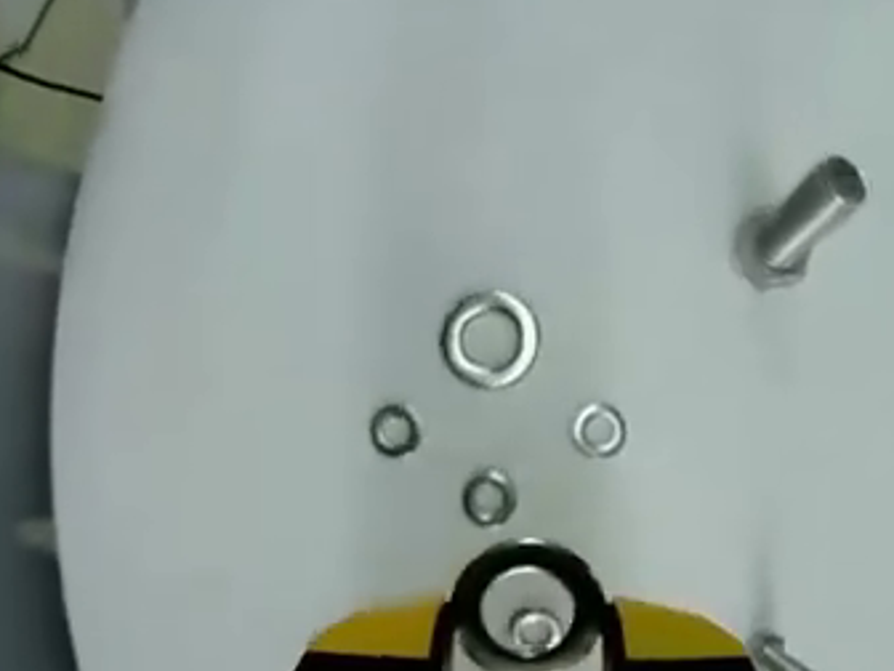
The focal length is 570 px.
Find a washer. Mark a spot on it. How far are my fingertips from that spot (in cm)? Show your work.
Where the fingertips would meet: pixel (521, 617), depth: about 12.5 cm
Washer: pixel (482, 304), depth: about 20.9 cm
Forward = object depth - fingertip depth = 20.9 - 12.5 = 8.4 cm
Right of the fingertips: about -1.2 cm
Down from the fingertips: about -8.2 cm
Straight-line distance = sqrt(forward^2 + right^2 + down^2) = sqrt(8.4^2 + (-1.2)^2 + (-8.2)^2) = 11.8 cm
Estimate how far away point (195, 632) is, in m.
0.19
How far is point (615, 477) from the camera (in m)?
0.20
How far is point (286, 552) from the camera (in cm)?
19.6
